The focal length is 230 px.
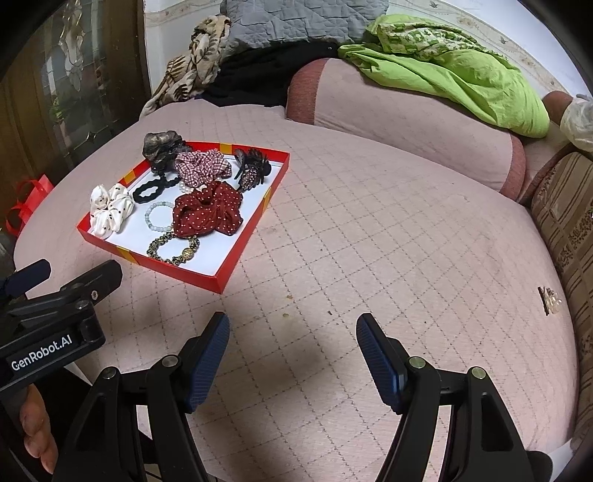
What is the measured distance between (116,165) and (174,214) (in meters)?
0.364

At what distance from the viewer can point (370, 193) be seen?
1.164ft

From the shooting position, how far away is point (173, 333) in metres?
0.188

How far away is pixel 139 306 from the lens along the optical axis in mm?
199

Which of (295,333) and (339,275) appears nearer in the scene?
(295,333)

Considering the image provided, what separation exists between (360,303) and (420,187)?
0.994 ft

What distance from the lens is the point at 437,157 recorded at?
504 millimetres

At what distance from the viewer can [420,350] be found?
195mm

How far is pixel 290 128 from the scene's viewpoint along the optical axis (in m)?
0.519

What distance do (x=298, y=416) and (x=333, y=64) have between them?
77.8 cm

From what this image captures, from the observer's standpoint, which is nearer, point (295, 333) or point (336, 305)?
point (295, 333)

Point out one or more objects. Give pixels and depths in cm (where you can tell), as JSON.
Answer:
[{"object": "green cloth", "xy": [463, 74]}, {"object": "striped cushion", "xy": [567, 223]}, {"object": "small gold hair clip", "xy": [549, 300]}, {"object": "shallow red tray", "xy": [227, 271], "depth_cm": 22.3}, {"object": "pink bolster", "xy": [408, 119], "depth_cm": 47.4}, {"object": "dark red dotted scrunchie", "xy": [208, 215], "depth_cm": 24.4}]

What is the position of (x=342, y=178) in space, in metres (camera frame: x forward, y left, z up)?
(0.375, -0.086, 0.134)

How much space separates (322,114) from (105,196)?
0.567 m

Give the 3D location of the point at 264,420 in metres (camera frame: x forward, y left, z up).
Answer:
(0.151, 0.023, -0.135)

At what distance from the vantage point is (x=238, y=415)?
15.1 centimetres

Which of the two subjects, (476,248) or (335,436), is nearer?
(335,436)

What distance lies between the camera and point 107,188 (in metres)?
0.333
